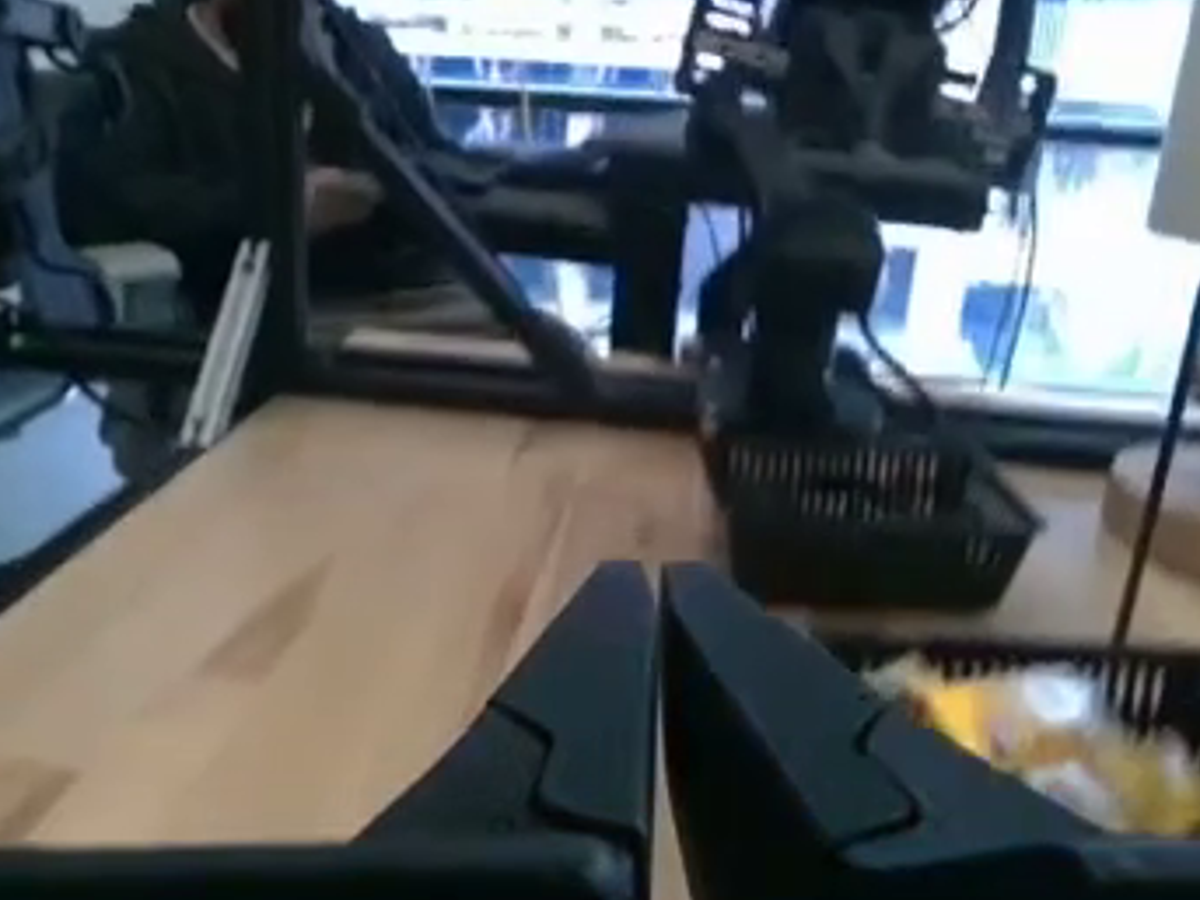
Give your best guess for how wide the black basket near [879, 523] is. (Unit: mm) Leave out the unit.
152
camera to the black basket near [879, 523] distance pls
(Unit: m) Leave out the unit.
0.524
